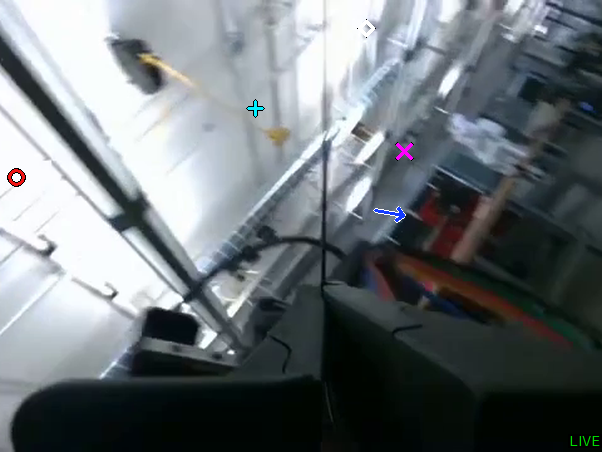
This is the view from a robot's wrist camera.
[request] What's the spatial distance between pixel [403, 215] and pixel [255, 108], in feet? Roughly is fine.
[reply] 7 ft.
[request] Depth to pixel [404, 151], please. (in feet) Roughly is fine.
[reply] 18 ft.
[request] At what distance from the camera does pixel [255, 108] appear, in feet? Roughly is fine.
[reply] 12 ft.
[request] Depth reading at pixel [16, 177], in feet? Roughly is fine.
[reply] 7 ft.
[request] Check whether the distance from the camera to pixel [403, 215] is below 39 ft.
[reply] Yes.
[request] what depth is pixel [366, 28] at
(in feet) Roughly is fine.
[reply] 14 ft.
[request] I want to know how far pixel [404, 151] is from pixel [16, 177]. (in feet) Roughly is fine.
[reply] 15 ft.
